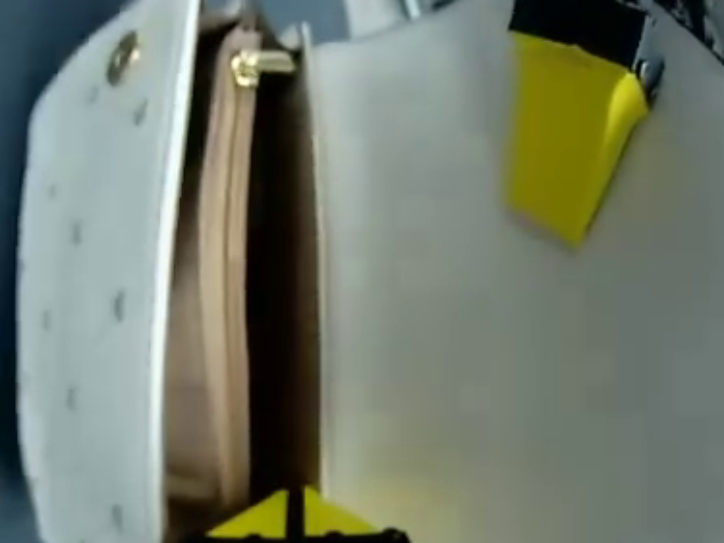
How far into the scene is the spot at pixel (118, 12), counting from the camera? In mm, please.

around 198 mm

Which object has the greater depth, the spot at pixel (14, 292) or the spot at pixel (271, 4)?

the spot at pixel (271, 4)

Could you check if the spot at pixel (80, 47) is closer to the camera than 400 mm?

yes

Depth estimate for the spot at pixel (16, 221), please. In mm, please.

around 148 mm

Is the spot at pixel (29, 124) less than 90 mm out from the lens?

no

Say the depth of the spot at pixel (12, 542). In mm, please.

around 115 mm

Using depth, how far is the spot at pixel (14, 292) from the spot at pixel (16, 221)? In mm, please.

around 36 mm

